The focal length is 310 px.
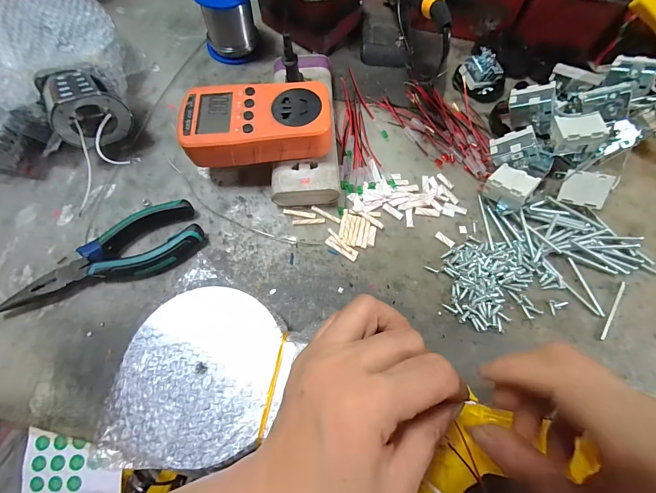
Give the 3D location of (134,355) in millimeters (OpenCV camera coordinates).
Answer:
(-140, 78, 222)

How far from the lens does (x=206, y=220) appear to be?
0.931 feet

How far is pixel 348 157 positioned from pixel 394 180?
54mm

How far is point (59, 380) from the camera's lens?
22.8cm

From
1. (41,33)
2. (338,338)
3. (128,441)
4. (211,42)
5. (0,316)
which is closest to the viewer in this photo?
(338,338)

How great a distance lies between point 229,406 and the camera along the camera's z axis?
0.669 ft

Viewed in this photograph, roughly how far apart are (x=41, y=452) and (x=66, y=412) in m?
0.03

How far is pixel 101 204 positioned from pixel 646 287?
511 mm

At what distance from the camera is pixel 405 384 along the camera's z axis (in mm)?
129

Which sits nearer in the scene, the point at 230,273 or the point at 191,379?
the point at 191,379

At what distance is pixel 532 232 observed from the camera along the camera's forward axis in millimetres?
283

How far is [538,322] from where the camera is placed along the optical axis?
0.26 meters

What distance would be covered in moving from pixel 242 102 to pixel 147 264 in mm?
158

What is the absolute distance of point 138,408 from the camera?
20.5cm

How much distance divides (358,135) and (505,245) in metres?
0.18

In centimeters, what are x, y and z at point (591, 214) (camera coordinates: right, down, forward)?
(25.9, -3.2, 30.1)

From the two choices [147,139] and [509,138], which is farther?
[147,139]

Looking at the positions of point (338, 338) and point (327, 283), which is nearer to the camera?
point (338, 338)

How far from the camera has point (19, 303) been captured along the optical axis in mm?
243

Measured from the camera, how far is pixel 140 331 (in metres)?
0.23

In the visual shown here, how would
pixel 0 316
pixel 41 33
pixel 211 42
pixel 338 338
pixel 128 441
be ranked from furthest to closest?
pixel 211 42
pixel 41 33
pixel 0 316
pixel 128 441
pixel 338 338

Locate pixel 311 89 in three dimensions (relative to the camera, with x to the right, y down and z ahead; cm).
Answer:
(-1.4, -13.4, 26.4)

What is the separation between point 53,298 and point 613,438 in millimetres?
358
